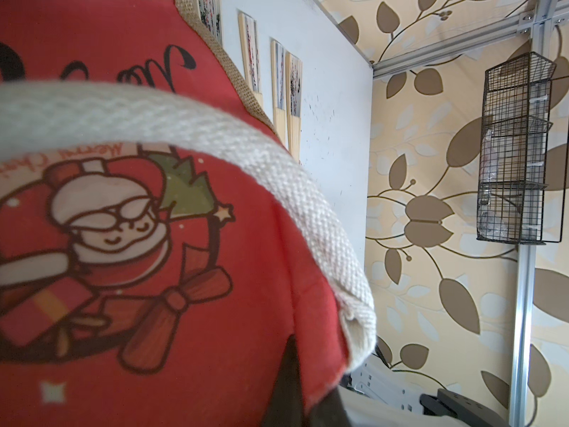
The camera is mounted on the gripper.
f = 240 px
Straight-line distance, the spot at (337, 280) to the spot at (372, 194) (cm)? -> 78.3 cm.
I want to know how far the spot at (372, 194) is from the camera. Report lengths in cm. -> 80.5 cm.
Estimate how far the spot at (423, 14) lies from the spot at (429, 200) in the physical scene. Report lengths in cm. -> 45.4 cm.
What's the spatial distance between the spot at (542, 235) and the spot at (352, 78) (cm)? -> 59.8 cm.
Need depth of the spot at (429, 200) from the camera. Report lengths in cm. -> 68.3 cm.
